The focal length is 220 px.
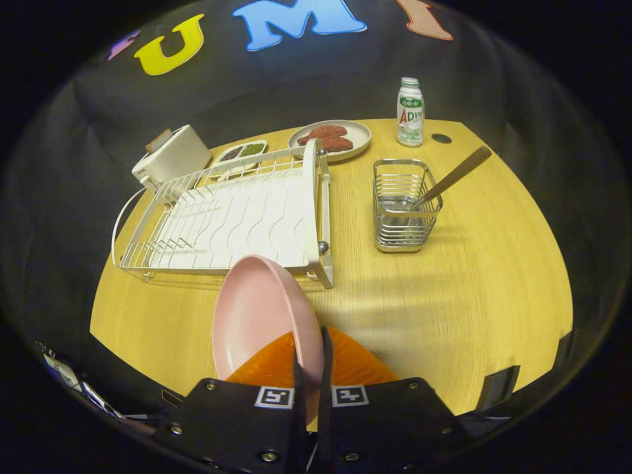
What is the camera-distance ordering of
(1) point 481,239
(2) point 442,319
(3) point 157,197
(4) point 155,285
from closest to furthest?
(2) point 442,319 < (1) point 481,239 < (4) point 155,285 < (3) point 157,197

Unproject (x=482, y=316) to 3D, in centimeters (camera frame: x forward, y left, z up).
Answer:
(18.0, -19.7, -10.4)

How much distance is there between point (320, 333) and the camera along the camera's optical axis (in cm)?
11.4

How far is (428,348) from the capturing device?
0.586 feet

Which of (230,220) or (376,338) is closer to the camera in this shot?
(376,338)

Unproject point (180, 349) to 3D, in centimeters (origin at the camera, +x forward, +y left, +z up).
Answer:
(23.2, 20.3, -19.1)

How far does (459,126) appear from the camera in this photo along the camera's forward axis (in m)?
0.445

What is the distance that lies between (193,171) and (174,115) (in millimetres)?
316

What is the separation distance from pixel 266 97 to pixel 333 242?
540mm

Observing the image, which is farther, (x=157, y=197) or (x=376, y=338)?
(x=157, y=197)

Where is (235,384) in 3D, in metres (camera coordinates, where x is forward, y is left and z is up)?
(0.063, 0.033, -0.068)

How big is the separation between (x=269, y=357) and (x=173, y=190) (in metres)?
0.518

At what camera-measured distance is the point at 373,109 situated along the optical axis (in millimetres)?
502

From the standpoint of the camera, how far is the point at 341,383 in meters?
0.071

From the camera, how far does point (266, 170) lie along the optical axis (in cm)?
44.7

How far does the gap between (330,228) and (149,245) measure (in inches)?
16.37

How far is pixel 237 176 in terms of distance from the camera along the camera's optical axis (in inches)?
18.30

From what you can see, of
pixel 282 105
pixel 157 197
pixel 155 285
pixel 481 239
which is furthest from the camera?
pixel 282 105

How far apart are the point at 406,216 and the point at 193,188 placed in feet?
1.692

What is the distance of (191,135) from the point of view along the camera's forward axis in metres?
0.461

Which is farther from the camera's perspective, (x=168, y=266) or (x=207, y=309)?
(x=168, y=266)

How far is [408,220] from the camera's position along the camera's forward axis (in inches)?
9.12

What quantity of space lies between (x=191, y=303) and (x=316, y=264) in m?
0.231
